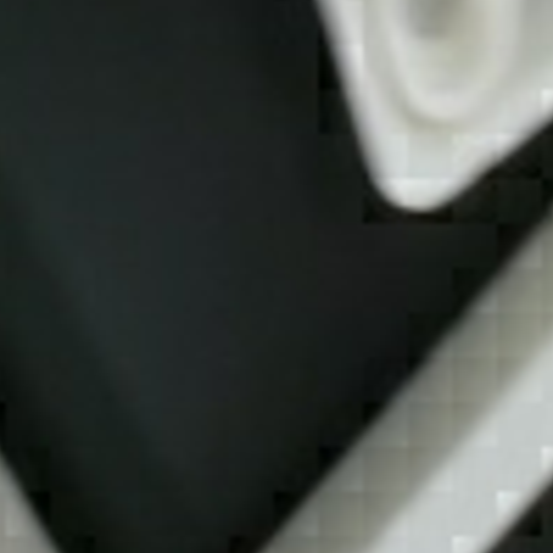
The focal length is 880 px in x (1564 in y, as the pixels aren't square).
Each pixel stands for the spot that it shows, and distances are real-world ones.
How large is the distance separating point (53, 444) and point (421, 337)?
10.5 centimetres

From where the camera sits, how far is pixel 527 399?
0.761ft

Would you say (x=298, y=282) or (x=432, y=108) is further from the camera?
(x=298, y=282)

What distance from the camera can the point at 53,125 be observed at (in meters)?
0.237

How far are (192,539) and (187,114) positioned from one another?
2.95 inches

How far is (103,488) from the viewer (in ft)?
0.867

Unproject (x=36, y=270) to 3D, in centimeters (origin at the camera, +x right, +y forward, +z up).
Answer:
(-6.2, 24.7, 0.1)

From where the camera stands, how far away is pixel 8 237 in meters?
0.244

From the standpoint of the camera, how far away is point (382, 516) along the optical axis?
24.4 centimetres

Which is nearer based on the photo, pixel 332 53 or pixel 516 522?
pixel 332 53

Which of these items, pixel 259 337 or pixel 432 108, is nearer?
pixel 432 108

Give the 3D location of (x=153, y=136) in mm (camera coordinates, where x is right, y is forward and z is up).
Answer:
(-32, 239, 21)

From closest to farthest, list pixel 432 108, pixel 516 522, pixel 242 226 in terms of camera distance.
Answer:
pixel 432 108 < pixel 242 226 < pixel 516 522

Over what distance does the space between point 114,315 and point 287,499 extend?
0.059 meters

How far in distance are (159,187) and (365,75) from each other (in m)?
0.060

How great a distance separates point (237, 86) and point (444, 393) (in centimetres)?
7.5

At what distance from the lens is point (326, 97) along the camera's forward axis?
0.785ft

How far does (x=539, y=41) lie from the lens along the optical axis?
218mm

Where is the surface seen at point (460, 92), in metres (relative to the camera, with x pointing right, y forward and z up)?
(0.047, 0.221, 0.027)

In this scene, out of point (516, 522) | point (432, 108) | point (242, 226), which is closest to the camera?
point (432, 108)

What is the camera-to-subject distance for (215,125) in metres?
0.240

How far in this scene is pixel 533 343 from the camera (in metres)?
0.233

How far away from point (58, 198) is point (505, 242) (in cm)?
12.3
